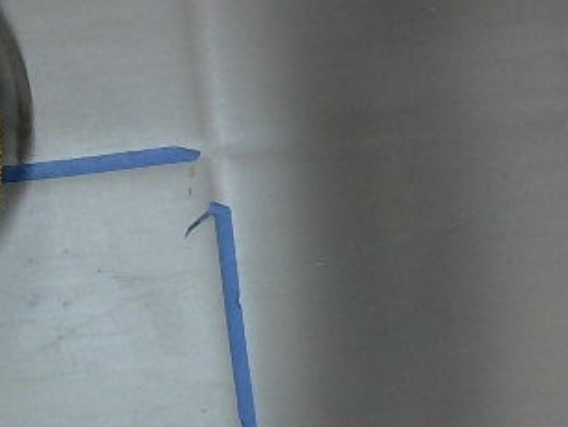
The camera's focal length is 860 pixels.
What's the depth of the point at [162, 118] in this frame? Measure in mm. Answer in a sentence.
Looking through the camera, the point at [162, 118] is about 478mm away.

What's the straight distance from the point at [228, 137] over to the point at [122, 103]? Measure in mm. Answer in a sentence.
Measured in 3D, the distance from the point at [228, 137] to the point at [122, 103] is 63mm.

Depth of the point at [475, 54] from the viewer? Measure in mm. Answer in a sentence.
The camera sees the point at [475, 54] at a depth of 473mm.

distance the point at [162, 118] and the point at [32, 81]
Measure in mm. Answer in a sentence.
distance from the point at [162, 118] to the point at [32, 81] is roughly 76mm

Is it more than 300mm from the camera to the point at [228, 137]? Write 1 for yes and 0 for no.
1

